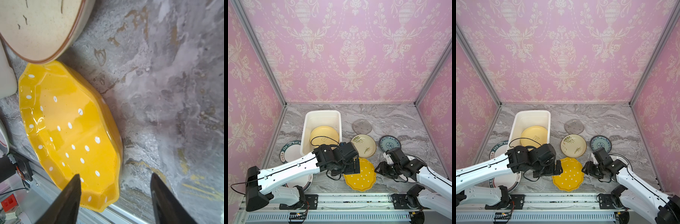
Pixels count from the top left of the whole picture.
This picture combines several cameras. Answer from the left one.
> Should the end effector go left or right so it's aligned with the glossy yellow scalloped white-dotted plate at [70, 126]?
My answer: left.
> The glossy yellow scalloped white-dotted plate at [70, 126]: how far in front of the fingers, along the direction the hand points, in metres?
About 0.081 metres, forward only.
